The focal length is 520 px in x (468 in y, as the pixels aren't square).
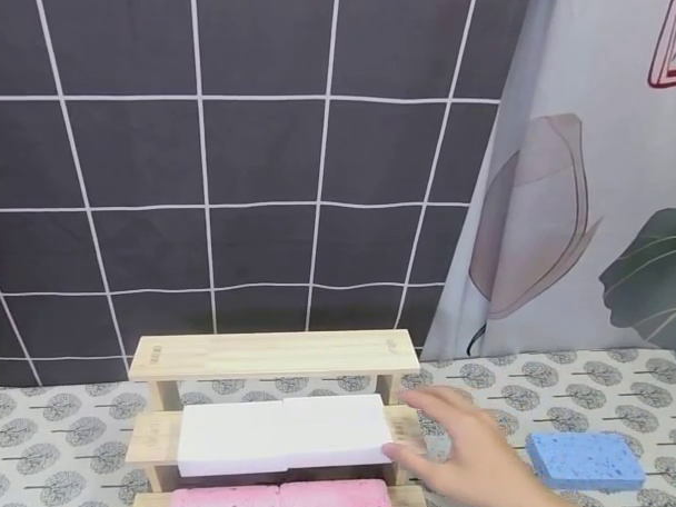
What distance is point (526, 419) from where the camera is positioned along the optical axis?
683mm

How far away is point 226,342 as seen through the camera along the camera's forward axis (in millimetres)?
562

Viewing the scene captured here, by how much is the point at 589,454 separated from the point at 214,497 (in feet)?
1.40

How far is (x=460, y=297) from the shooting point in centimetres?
72.5

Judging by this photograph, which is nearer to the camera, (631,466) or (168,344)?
(168,344)

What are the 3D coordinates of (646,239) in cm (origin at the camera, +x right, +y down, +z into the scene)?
(39.2, -1.8, 71.5)

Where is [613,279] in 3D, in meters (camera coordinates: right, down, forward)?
(0.363, 0.042, 0.732)

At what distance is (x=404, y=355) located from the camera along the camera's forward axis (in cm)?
54.2

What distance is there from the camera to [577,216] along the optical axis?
2.168 feet

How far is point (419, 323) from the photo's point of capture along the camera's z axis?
28.86 inches

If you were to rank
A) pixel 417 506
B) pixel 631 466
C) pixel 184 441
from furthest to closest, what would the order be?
pixel 631 466 → pixel 417 506 → pixel 184 441

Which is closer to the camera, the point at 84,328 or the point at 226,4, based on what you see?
the point at 226,4

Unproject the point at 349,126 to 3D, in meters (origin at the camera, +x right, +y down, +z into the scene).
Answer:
(0.011, -0.145, 0.561)

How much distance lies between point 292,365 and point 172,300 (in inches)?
7.99

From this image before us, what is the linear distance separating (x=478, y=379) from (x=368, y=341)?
0.835 feet

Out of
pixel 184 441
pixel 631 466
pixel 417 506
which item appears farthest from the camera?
pixel 631 466

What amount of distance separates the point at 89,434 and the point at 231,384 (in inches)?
7.72

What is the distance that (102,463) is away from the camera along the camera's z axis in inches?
22.65

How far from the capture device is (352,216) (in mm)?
606

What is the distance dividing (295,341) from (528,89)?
38.9cm

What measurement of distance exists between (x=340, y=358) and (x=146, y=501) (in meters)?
0.25

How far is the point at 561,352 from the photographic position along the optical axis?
2.608 ft

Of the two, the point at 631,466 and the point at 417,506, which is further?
the point at 631,466
